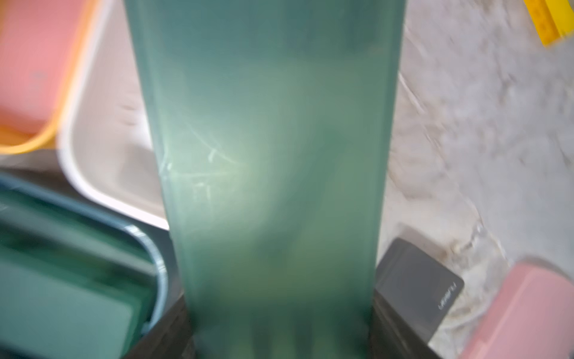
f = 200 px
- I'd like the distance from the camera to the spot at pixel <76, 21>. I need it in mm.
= 203
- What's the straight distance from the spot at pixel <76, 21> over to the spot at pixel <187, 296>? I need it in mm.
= 289
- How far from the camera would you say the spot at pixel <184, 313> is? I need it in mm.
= 74
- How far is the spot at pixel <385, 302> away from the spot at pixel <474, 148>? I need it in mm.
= 239
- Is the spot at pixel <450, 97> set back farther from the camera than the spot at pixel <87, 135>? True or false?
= True
